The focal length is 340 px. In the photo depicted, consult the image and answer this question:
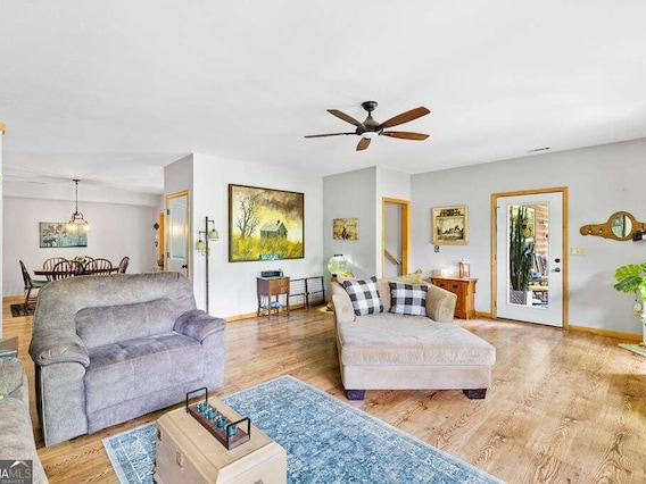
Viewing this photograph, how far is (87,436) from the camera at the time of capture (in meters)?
2.29

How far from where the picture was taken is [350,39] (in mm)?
2175

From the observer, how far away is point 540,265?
510 cm

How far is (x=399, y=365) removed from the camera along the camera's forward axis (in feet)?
8.98

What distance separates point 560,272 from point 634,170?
1576 mm

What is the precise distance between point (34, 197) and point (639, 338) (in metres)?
11.3

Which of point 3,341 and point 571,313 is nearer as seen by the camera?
point 3,341

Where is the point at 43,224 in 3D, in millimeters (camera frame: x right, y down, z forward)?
(-6616, -418, 8039)

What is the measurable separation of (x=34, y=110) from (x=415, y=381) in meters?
4.39

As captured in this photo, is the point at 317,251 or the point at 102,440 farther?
the point at 317,251

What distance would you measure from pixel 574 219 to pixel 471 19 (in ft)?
13.3

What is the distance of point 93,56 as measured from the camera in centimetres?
237

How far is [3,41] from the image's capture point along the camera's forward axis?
2.18 meters

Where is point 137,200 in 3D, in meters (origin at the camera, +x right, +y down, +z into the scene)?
(-5.02, -1.12, 9.14)

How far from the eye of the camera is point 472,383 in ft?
9.01

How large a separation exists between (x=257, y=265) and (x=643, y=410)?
4946 mm

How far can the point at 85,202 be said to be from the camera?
8.62m

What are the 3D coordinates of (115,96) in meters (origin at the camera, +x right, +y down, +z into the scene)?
(-1.84, -1.30, 3.01)

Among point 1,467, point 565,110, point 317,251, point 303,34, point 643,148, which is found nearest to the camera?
point 1,467

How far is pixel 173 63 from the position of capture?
8.10 feet

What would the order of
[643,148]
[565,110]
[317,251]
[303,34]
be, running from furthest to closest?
[317,251] > [643,148] > [565,110] > [303,34]

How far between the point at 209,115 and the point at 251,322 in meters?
3.21
